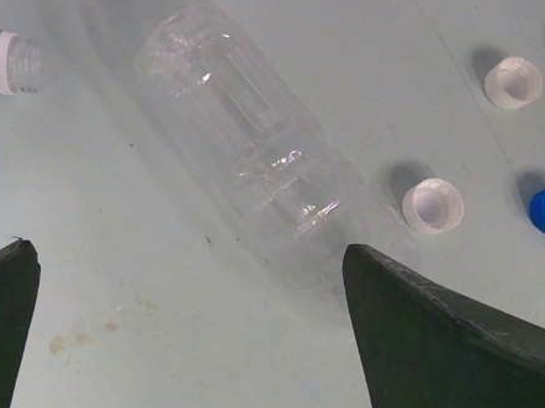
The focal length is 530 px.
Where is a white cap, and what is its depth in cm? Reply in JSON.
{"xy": [512, 79], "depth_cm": 33.5}
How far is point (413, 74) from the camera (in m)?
0.333
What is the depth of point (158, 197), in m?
0.293
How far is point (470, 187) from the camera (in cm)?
31.9
